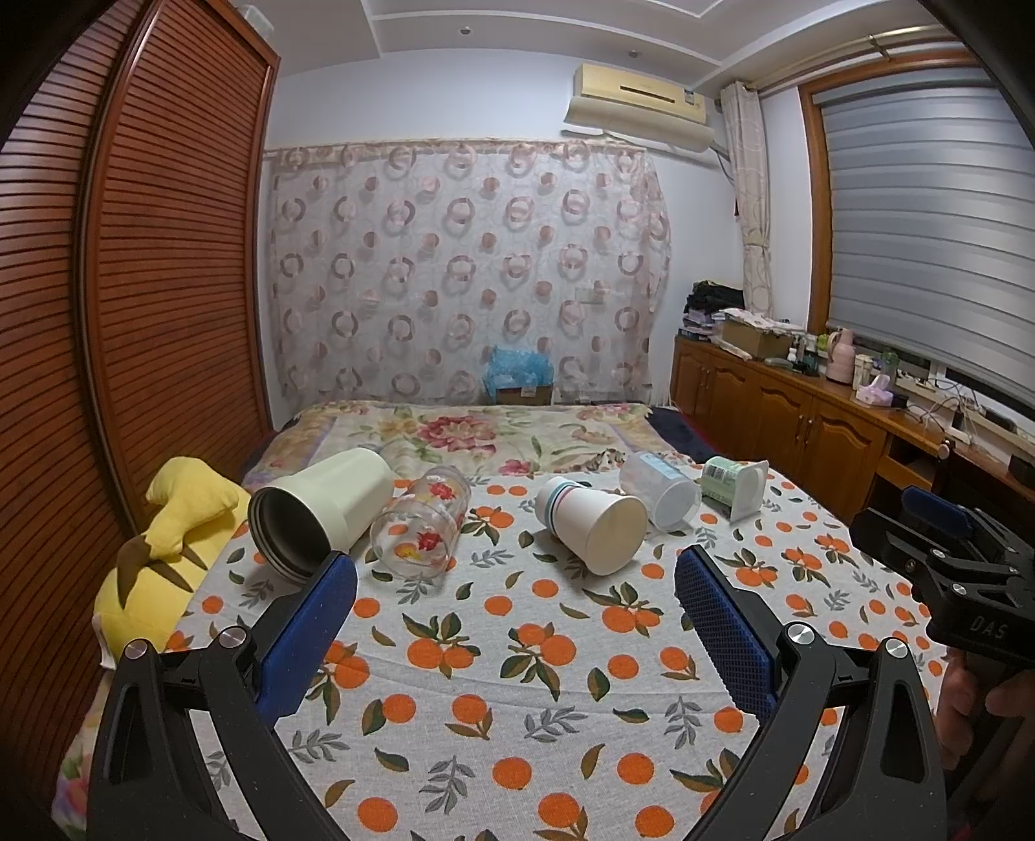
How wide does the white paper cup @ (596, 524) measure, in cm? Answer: 5.9 cm
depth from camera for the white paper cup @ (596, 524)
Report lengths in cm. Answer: 29.3 cm
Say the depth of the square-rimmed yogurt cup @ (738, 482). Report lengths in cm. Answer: 37.7 cm
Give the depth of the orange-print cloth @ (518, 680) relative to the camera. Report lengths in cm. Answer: 22.1 cm
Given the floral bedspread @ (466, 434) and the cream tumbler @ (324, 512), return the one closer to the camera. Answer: The cream tumbler
